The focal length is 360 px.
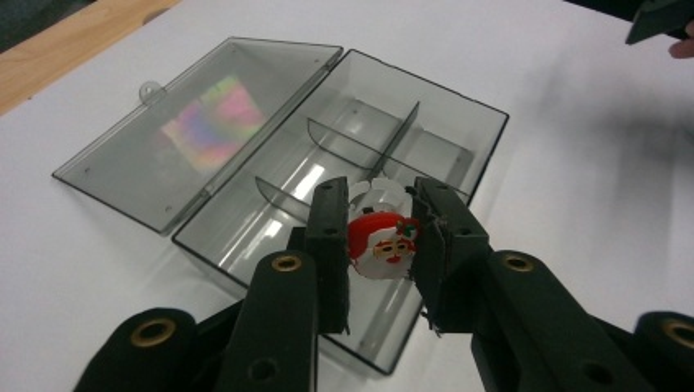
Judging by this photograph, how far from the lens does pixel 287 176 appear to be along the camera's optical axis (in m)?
0.246

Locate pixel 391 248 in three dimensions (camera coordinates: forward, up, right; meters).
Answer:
(0.090, -0.013, 0.011)

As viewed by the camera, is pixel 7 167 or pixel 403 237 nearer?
pixel 403 237

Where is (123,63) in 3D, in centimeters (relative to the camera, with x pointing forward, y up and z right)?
(30.3, 11.5, -19.2)

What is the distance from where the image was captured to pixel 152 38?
322 millimetres

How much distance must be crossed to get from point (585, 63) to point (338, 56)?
255 mm

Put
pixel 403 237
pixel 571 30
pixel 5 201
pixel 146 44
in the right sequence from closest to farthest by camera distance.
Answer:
pixel 403 237 → pixel 5 201 → pixel 146 44 → pixel 571 30

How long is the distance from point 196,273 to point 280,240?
5.3 cm

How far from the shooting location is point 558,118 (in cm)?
30.1

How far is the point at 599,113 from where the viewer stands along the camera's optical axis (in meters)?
0.307

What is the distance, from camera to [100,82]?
11.38 inches

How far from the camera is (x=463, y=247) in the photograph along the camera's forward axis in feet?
0.246

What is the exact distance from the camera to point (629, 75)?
0.336 m

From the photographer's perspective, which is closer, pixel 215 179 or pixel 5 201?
pixel 215 179

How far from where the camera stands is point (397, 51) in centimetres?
33.3

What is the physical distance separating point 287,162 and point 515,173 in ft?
0.560

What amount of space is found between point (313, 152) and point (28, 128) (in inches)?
8.31

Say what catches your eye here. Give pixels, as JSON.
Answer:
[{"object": "smoky clear compartment box", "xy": [457, 123]}]
